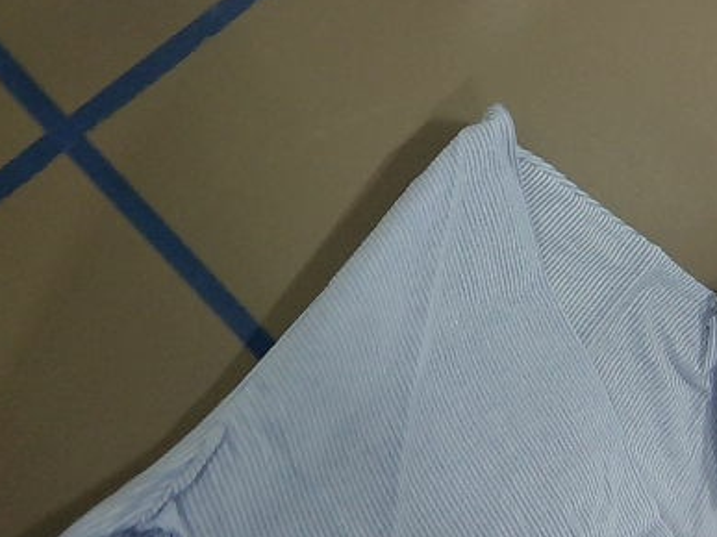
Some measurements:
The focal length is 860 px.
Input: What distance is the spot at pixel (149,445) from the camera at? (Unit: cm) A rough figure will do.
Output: That's 33 centimeters.
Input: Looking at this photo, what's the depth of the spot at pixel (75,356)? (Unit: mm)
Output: 325 millimeters.
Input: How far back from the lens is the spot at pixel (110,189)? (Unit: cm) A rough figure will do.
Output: The spot at pixel (110,189) sits about 34 centimeters away.
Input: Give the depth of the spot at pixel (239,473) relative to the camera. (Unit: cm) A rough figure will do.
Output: I'd estimate 34 centimeters.
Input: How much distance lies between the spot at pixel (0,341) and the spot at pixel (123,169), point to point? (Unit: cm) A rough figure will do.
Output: Approximately 8 centimeters.
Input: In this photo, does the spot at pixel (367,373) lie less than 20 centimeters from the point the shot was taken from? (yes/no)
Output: No.
